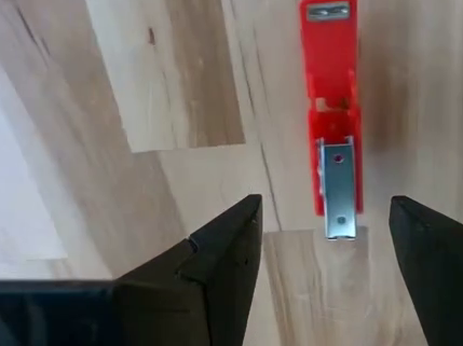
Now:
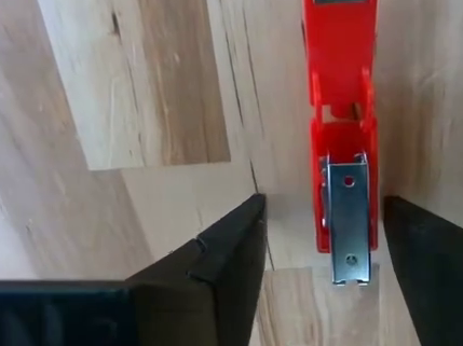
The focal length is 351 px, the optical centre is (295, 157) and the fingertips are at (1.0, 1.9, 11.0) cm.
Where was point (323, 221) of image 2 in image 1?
[319, 191]
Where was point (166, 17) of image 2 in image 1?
[192, 30]
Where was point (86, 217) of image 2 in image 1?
[130, 190]
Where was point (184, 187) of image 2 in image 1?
[208, 164]
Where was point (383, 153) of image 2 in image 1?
[368, 134]
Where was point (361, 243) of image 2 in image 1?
[348, 206]
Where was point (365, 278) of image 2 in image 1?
[352, 234]
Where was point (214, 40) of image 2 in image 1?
[230, 46]
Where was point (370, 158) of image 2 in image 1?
[356, 141]
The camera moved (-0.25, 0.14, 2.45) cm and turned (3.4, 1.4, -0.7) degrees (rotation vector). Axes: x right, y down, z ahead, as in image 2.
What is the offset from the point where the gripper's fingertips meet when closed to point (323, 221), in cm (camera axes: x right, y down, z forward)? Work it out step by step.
In image 1: (319, 191)
Lens distortion: small, but the shift is too small to rely on once the turn is undone
Depth ≈ 9.8 cm
Right of the camera = (x − centre x) × depth ÷ focal length = (323 − 295) × 9.8 ÷ 351 = 0.8 cm
Down from the camera = (y − centre y) × depth ÷ focal length = (221 − 157) × 9.8 ÷ 351 = 1.8 cm
Offset = (right, down, depth) − fingertips = (0.8, 1.8, 9.8) − (1.0, 1.9, 11.0) = (-0.2, -0.1, -1.2) cm
Between the fingers? yes
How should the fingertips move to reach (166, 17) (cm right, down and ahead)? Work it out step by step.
In image 1: (192, 30)
Lens distortion: small
Corrected for the turn = (192, 30) rotated by (-3.4, -1.4, 0.7) degrees = (186, 51)
Disparity in y = 51 − 17 = 34 px
Pixels from centre = 51 − 157 = -106 px
Depth = (focal length × move down − pixels from centre × move ahead) ÷ disparity = (351 × 0.14 − (-106) × 2.45) ÷ 34 = (49.14 − (-259.7)) ÷ 34 = 308.84 ÷ 34 = 9.1 cm
Right of the camera = (x − centre x) × depth ÷ focal length = (166 − 295) × 9.1 ÷ 351 = -3.3 cm
Down from the camera = (y − centre y) × depth ÷ focal length = (17 − 157) × 9.1 ÷ 351 = -3.6 cm
Offset = (right, down, depth) − fingertips = (-3.3, -3.6, 9.1) − (1.0, 1.9, 11.0) = (-4.3, -5.5, -1.9) cm
Between the fingers? no
